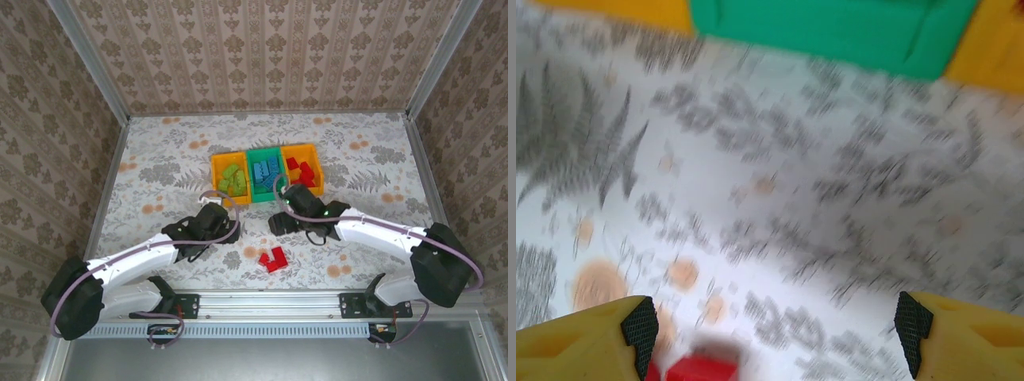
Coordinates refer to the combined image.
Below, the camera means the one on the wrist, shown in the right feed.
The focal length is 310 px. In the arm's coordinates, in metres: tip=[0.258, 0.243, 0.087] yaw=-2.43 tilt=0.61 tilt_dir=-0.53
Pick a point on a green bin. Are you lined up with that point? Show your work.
Green bin: pixel (833, 28)
Where the gripper would land if lowered straight down: (805, 275)
Offset right in the picture: about 0.022 m
Offset up in the picture: about 0.111 m
Picture right, in the arm's axes = (cos(yaw), sin(yaw)) = (cos(-2.43), sin(-2.43)) = (-0.757, -0.653)
Picture up, in the arm's axes = (-sin(yaw), cos(yaw)) = (0.653, -0.757)
Move = offset right * picture right + offset up * picture up = 0.022 * (-0.757, -0.653) + 0.111 * (0.653, -0.757) = (0.056, -0.098) m
Goal = tip + move = (0.258, 0.243) + (0.056, -0.098) = (0.314, 0.145) m
Length of the move = sqrt(0.056^2 + (-0.098)^2) = 0.113 m
Lined up (within 0.02 m)? 0.113 >= 0.02, so no
